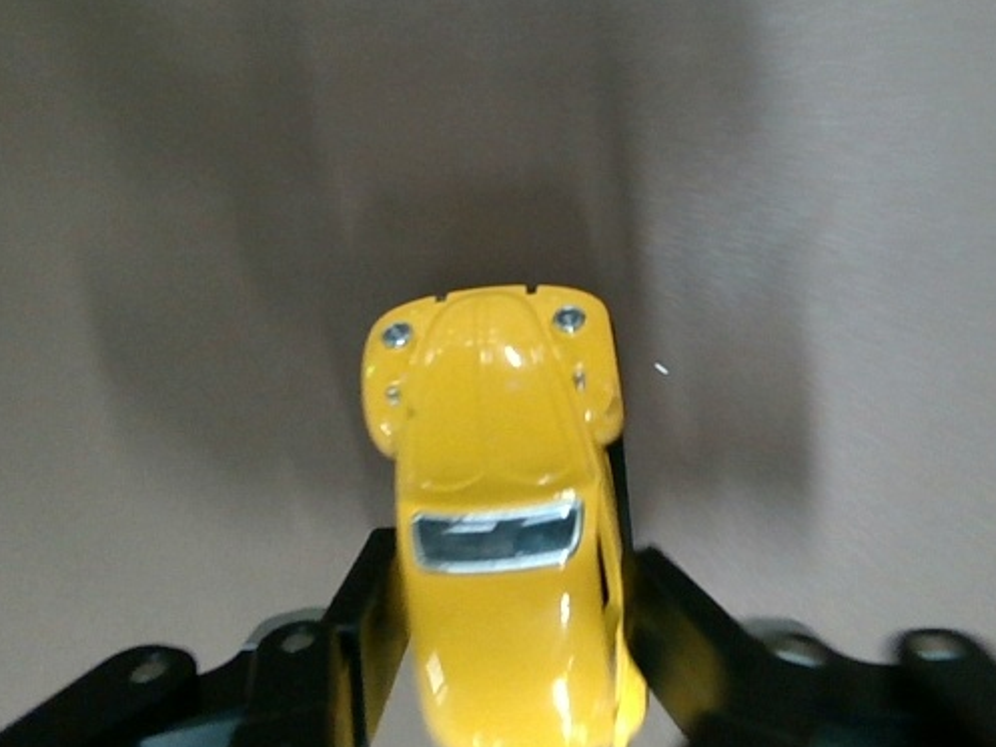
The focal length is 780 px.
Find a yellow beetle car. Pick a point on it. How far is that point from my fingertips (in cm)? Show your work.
Where the fingertips would meet: at (523, 561), depth ≈ 16.4 cm
Yellow beetle car: at (491, 385), depth ≈ 12.9 cm
Forward = object depth − fingertip depth = 12.9 − 16.4 = -3.5 cm
Right of the fingertips ≈ -0.3 cm
Down from the fingertips ≈ -4.2 cm
Total distance = √(forward² + right² + down²) = √((-3.5)² + (-0.3)² + (-4.2)²) = 5.5 cm
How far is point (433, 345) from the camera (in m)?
0.131
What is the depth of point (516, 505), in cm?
12.6
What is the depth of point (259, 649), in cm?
11.3
